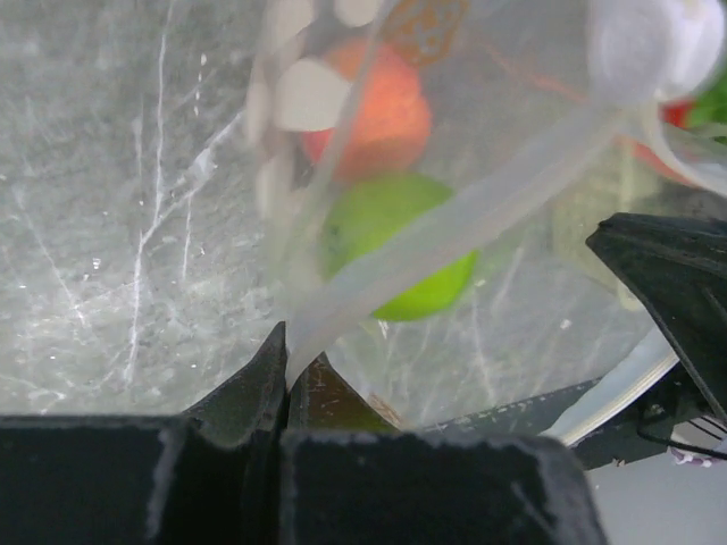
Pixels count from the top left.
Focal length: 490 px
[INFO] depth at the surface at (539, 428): 0.499 meters
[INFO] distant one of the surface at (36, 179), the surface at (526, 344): the surface at (526, 344)
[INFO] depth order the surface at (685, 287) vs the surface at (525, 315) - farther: the surface at (525, 315)
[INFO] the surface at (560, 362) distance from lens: 0.476 meters
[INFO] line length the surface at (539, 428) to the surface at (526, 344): 0.105 meters
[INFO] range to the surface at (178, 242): 0.317 meters
